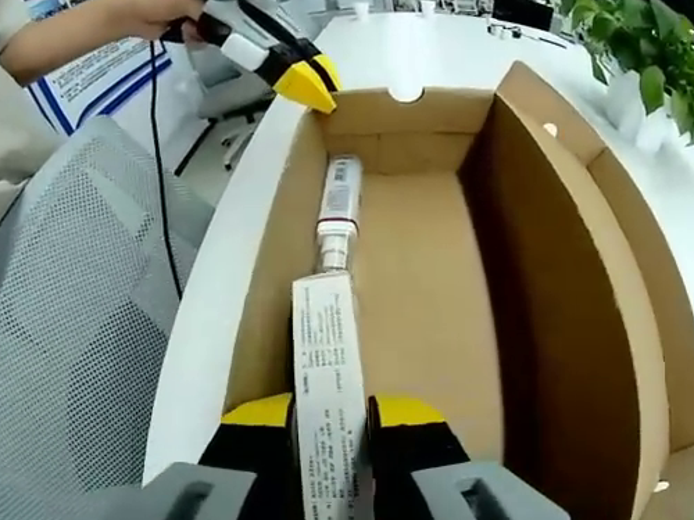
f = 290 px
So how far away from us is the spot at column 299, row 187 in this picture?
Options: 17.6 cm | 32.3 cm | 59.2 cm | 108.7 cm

17.6 cm

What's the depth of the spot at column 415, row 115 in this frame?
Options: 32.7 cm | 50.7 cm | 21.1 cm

21.1 cm

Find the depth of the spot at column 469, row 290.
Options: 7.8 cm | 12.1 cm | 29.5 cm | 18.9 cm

18.9 cm

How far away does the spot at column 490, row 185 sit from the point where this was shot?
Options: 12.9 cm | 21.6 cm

21.6 cm

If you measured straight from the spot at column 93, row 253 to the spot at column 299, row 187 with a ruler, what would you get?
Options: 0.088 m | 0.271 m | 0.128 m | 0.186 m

0.186 m

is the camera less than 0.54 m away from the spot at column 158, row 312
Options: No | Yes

Yes

